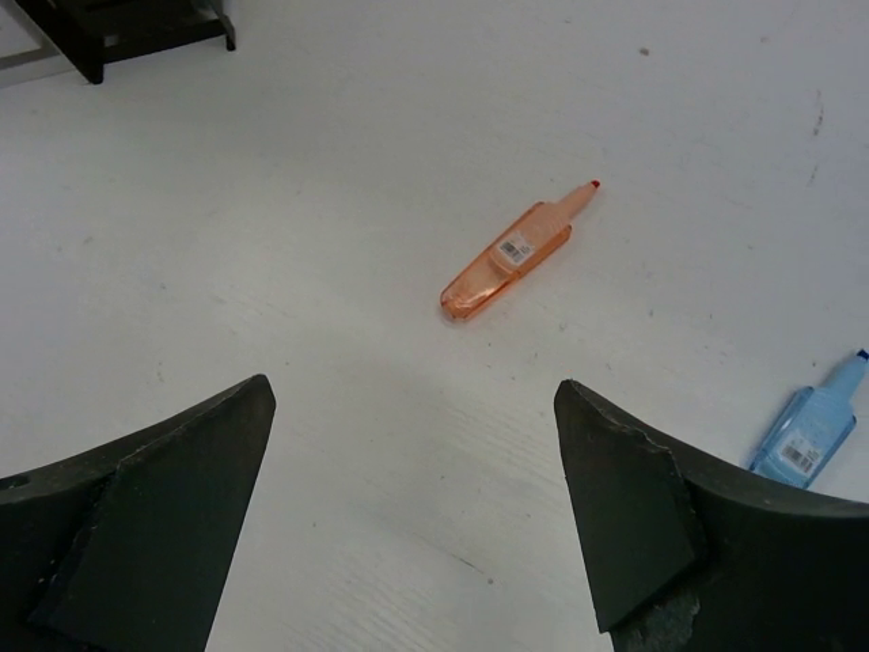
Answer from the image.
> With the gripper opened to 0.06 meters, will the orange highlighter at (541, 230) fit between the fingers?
Yes.
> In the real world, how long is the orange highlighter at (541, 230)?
It comes to about 0.117 meters.
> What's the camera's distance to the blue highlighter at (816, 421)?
Somewhere near 0.245 meters.
